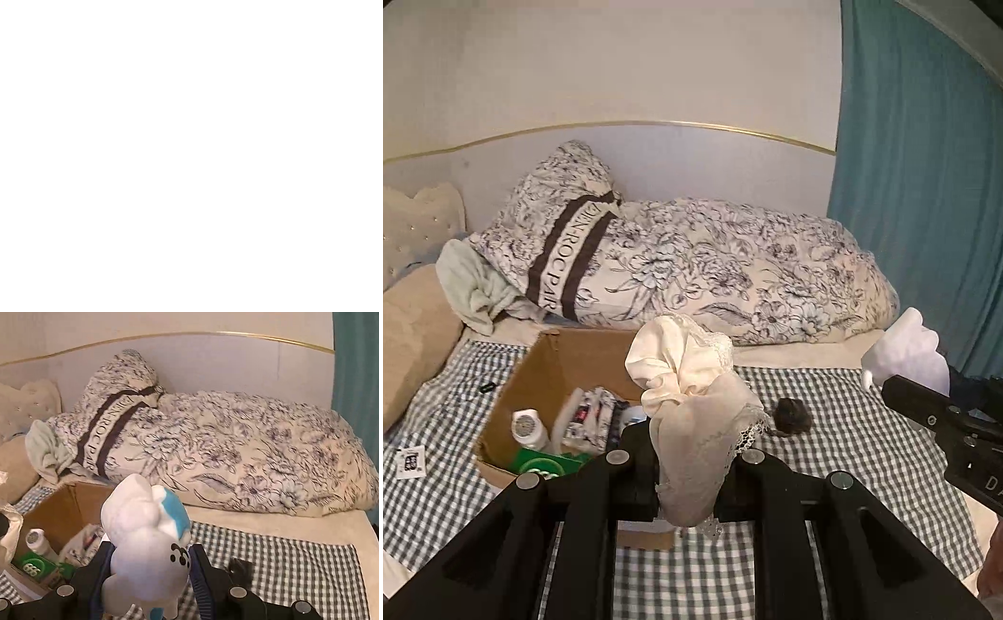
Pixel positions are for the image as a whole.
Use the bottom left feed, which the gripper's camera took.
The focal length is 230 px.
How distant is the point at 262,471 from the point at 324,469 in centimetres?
21.5

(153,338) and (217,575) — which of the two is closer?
(217,575)

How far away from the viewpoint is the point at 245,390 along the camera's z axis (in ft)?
3.965

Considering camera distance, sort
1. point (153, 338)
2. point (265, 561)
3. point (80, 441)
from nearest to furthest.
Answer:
point (265, 561)
point (80, 441)
point (153, 338)

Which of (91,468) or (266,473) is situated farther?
(91,468)

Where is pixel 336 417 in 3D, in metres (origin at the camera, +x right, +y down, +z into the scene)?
(0.642, -0.223, 0.809)

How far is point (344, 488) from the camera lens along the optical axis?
1.944ft

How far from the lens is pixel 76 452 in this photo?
0.692 m

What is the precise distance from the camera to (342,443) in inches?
26.34

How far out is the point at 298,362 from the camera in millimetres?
1041

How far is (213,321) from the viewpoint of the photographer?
42.94 inches

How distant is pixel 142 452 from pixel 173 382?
81.3cm

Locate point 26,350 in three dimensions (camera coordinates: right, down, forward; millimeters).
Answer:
(-1221, -976, 1277)

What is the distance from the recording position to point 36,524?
38.7 centimetres

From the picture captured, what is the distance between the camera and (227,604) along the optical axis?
0.071 meters

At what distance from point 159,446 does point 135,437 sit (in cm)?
8.0

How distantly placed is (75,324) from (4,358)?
1.934 feet

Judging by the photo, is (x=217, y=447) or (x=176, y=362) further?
(x=176, y=362)

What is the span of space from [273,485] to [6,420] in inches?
62.59

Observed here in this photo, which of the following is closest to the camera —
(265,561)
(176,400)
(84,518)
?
(265,561)

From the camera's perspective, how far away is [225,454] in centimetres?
65.2

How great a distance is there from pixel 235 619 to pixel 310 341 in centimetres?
133.7

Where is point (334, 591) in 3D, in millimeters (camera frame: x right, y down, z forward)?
(334, 255, 365)
